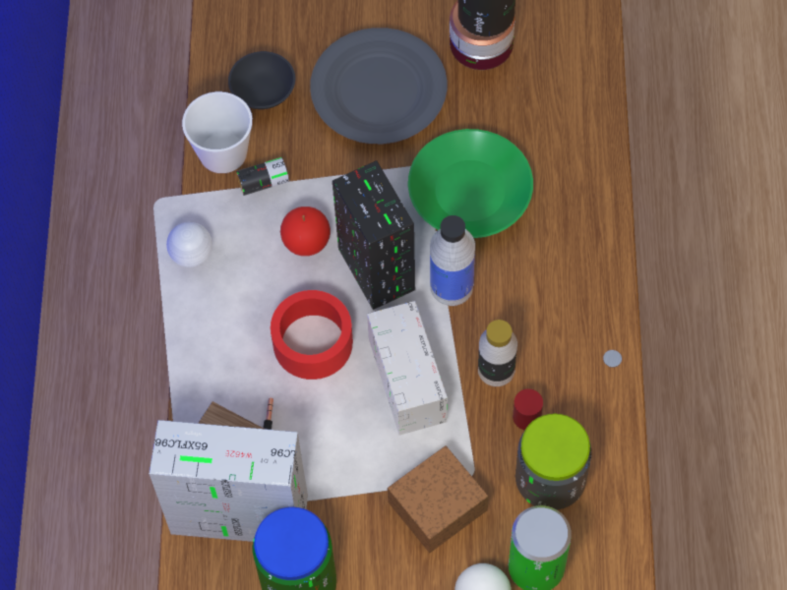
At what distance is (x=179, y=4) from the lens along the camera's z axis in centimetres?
350.7

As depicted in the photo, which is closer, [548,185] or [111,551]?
[548,185]

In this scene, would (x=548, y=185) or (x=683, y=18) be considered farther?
(x=683, y=18)

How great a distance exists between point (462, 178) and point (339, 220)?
0.694 ft

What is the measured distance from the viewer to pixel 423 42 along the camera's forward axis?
2.577 metres

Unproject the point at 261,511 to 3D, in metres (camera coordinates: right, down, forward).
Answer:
(-0.149, 0.245, 2.190)

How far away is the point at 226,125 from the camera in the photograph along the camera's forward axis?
252.2 centimetres

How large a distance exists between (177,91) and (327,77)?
3.000 ft

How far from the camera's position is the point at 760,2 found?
3.486 metres

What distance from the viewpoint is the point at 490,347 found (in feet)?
7.527

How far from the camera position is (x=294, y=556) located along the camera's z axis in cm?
212.3

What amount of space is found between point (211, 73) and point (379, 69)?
22.2 cm

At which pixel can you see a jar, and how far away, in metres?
[294, 552], 2.125 metres

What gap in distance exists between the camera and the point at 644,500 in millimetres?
2303

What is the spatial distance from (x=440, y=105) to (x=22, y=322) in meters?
0.901

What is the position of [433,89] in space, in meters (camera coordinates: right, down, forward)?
(0.052, -0.269, 2.548)

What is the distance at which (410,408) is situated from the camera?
228.0cm

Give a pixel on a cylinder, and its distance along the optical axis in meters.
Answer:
(526, 407), 2.308 meters

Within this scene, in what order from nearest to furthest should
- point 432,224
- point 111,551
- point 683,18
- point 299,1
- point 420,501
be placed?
point 420,501 < point 432,224 < point 299,1 < point 111,551 < point 683,18
